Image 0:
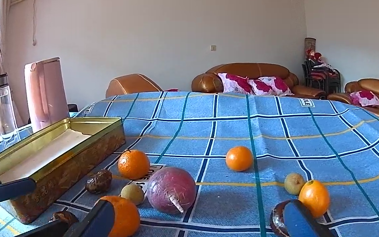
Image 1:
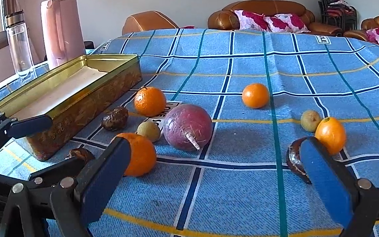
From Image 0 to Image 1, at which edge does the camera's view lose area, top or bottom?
top
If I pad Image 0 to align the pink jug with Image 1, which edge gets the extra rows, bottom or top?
bottom
